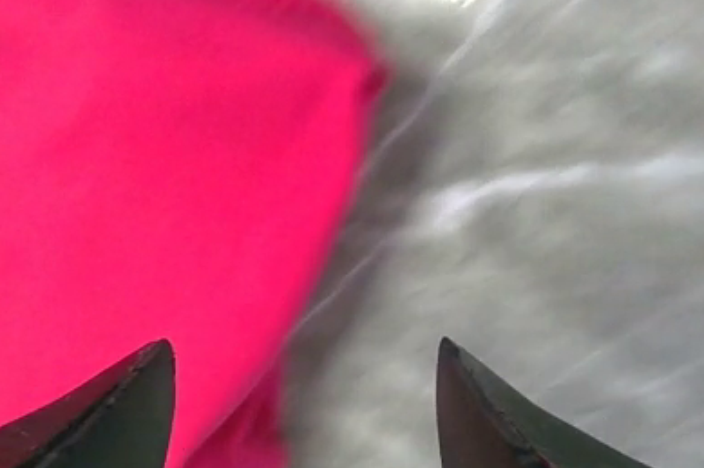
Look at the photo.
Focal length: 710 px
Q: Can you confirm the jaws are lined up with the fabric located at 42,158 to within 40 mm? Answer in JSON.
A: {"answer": false}
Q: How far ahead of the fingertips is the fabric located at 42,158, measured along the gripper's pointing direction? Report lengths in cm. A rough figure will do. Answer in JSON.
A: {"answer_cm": 9}
